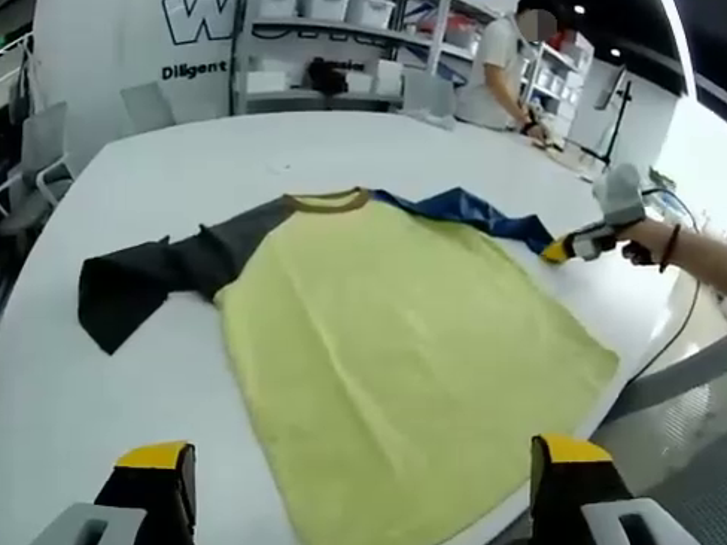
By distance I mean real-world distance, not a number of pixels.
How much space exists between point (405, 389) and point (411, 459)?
5.8cm

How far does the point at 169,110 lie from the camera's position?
1592mm

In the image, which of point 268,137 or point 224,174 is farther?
point 268,137

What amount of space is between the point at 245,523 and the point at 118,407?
0.438 ft

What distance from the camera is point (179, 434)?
17.2cm

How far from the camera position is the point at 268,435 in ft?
0.61

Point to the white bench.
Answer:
[58,392]

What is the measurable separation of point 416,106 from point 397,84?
0.31 m

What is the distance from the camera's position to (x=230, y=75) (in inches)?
80.21

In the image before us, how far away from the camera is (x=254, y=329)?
0.835 ft

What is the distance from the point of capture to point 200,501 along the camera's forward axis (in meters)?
0.14

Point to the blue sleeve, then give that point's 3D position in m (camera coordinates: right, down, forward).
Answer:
(475,213), at (0.166, -0.090, 0.445)

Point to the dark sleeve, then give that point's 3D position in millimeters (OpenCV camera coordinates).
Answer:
(140, 280), at (-226, 3, 264)

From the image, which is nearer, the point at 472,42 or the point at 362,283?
the point at 362,283

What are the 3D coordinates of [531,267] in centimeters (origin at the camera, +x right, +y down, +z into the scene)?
(23.9, -1.2, 40.8)

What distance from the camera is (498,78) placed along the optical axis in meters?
1.26

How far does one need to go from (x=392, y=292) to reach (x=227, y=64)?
2.62 metres

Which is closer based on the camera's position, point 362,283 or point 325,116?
point 362,283

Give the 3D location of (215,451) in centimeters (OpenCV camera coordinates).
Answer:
(-10.0, 11.7, 16.9)

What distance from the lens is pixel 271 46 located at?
2.05 m
